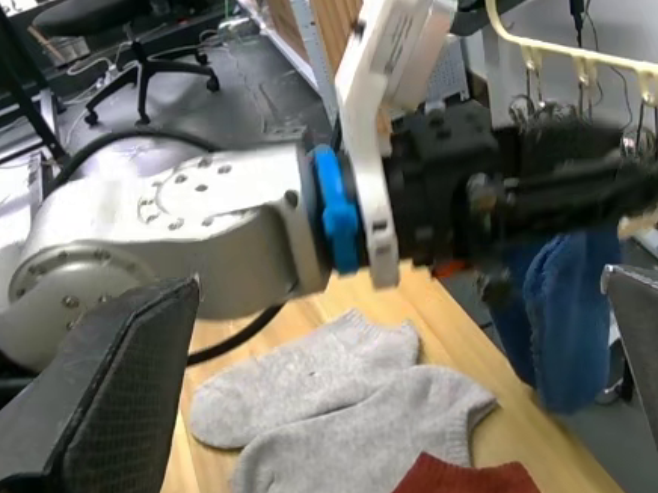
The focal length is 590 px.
### Depth reading at the spot at pixel column 272, row 421? [m]
0.434

### The spot at pixel column 39, row 484 — depth? [m]
0.059

### How far is the spot at pixel column 296, row 284 from where the picture was taken? [m]
0.236

### Tell me how far into the scene the spot at pixel column 381, row 113 sits, measured from the camera. [m]
0.219

